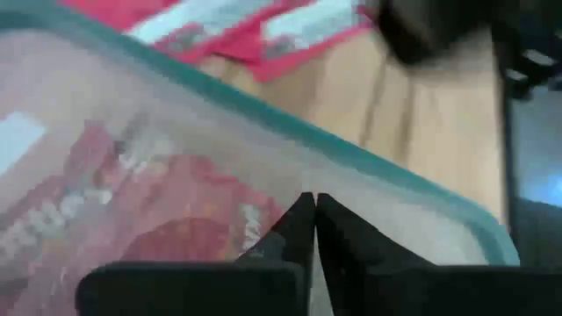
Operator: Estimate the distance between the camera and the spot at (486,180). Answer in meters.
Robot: About 0.199 meters.
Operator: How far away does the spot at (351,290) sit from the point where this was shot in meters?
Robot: The spot at (351,290) sits about 0.065 meters away.
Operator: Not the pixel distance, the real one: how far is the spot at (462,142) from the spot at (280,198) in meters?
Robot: 0.143 meters or so.
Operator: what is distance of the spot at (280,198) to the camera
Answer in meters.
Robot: 0.157 meters.
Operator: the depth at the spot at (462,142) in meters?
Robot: I'd estimate 0.203 meters.
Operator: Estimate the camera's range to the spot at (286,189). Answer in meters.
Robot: Maybe 0.159 meters.
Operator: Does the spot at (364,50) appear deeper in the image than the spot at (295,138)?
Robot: Yes.
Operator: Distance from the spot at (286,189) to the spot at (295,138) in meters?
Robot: Roughly 0.030 meters in a straight line.
